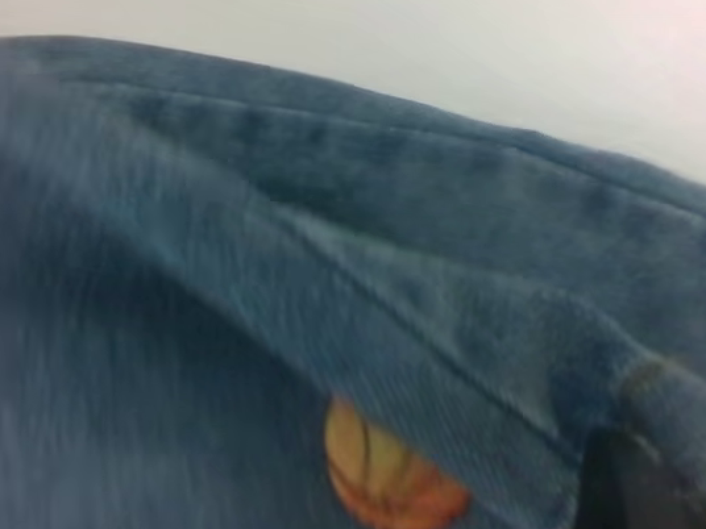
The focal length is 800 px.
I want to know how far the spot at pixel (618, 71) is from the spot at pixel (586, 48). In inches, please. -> 0.5in
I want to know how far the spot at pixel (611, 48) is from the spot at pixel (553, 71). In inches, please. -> 0.7in
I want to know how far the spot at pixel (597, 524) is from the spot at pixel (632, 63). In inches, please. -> 6.6in
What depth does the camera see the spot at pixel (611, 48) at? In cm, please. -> 24.3cm
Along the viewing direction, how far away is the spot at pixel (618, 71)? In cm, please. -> 24.1cm
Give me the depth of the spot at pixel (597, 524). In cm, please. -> 11.1cm
